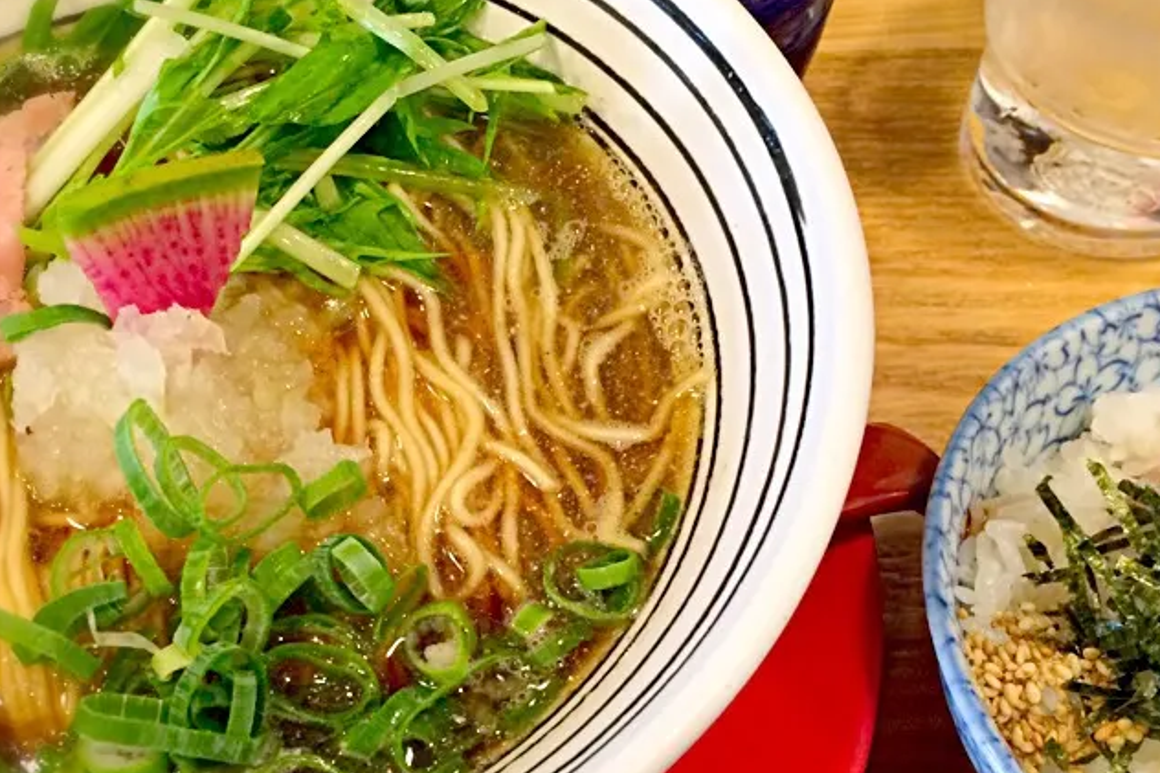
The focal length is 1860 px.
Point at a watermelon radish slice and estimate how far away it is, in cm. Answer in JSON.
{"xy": [162, 230], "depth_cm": 29.3}
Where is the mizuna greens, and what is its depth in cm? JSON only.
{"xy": [278, 100], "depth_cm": 31.1}
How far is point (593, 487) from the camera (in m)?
0.303
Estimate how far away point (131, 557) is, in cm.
28.0
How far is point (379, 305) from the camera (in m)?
0.321
